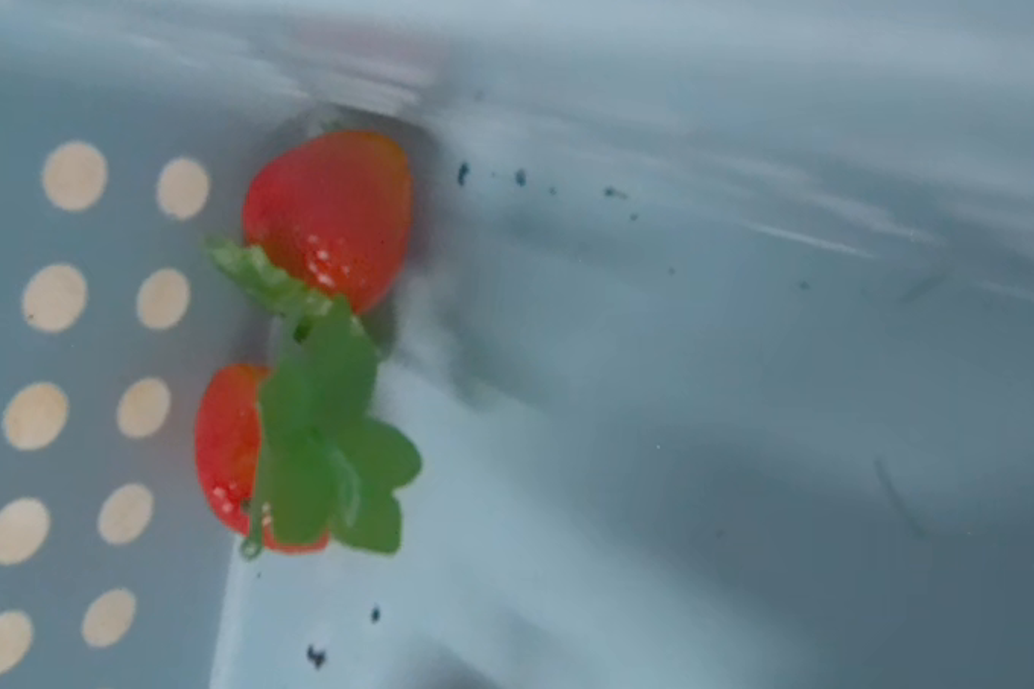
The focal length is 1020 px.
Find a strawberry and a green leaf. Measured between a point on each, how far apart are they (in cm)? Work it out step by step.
Strawberry: pixel (324, 216), depth ~ 12.7 cm
Green leaf: pixel (244, 260), depth ~ 13.1 cm
Gap across the image ~ 1.2 cm
Depth gap = 13.1 - 12.7 = 0.4 cm
Straight-line distance = sqrt(gap across the image**2 + depth gap**2) = sqrt(1.2**2 + 0.4**2) = 1.3 cm
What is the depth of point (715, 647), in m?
0.110
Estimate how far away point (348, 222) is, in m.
0.127
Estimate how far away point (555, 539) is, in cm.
12.3
